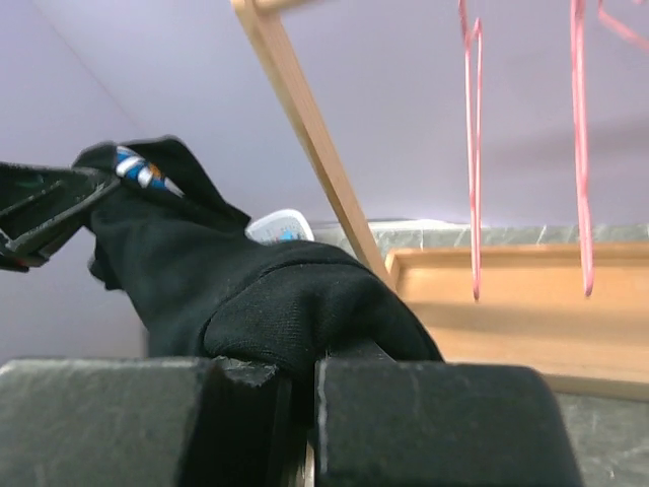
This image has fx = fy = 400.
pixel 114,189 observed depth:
29.1 cm.
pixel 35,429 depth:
3.0 cm.
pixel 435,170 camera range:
77.6 cm.
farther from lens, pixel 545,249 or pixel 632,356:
Pixel 545,249.
